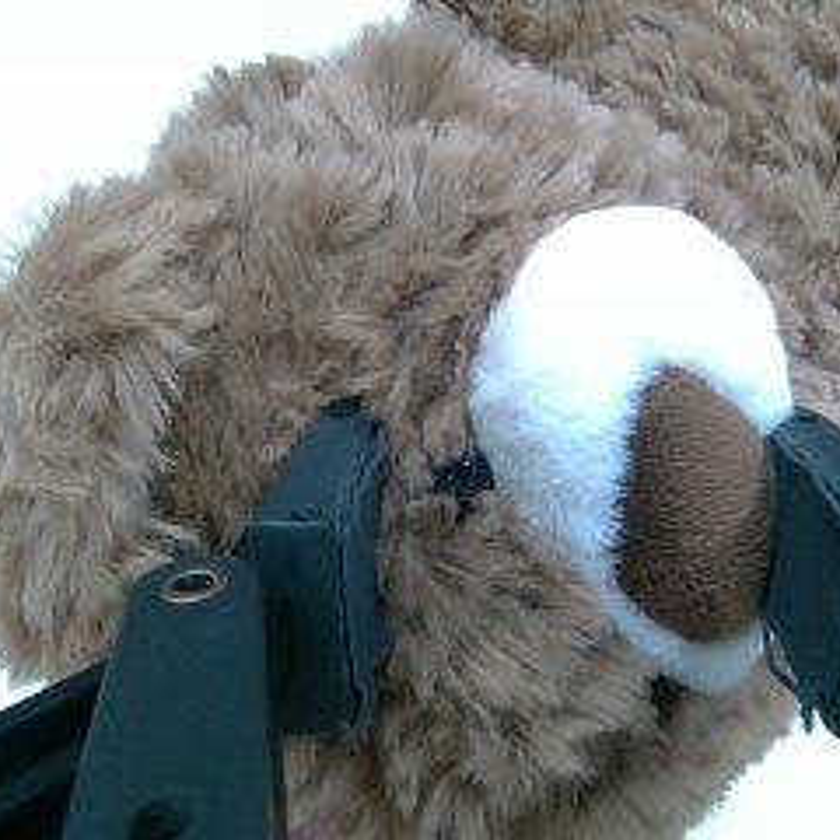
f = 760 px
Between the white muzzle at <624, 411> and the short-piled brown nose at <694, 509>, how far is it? About 0.6 inches
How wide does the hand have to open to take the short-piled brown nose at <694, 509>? About 0.7 inches
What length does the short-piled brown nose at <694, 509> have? About 1.2 inches
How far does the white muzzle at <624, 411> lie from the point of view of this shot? About 3.7 inches
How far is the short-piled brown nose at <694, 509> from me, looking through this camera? About 3.6 inches
